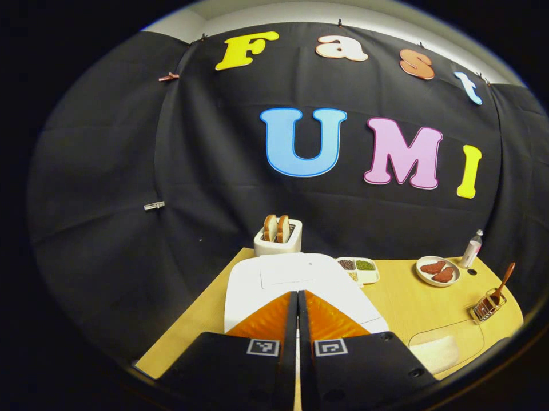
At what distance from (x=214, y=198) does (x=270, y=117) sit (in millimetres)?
439

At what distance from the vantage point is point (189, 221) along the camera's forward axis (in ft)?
2.576

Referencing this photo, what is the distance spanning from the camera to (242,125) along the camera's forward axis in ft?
2.162

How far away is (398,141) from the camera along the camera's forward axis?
539mm

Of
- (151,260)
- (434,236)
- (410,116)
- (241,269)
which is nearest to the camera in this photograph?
(241,269)

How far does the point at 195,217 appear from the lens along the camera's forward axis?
77.6 cm

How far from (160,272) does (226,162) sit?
66.3 cm

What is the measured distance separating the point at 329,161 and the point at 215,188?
0.467 metres

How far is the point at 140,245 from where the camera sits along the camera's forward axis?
61.8 centimetres

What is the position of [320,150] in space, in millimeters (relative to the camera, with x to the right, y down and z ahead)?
(165, -229, 629)

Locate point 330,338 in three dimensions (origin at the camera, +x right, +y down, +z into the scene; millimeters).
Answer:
(28, 83, 71)

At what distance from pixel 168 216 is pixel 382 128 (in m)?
1.001

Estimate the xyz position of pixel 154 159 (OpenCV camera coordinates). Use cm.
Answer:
(-54.9, -23.7, 67.8)

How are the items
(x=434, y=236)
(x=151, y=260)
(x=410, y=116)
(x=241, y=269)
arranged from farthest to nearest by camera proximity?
(x=151, y=260) → (x=434, y=236) → (x=410, y=116) → (x=241, y=269)

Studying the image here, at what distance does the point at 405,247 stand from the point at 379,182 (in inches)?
13.99

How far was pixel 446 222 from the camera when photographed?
1.722ft

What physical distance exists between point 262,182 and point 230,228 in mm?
275

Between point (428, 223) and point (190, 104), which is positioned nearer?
point (428, 223)

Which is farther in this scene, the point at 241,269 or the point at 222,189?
the point at 222,189

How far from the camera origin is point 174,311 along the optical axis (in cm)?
71.5

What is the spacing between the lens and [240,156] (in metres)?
0.697

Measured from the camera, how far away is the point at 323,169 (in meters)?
0.649

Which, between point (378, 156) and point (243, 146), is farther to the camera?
point (243, 146)
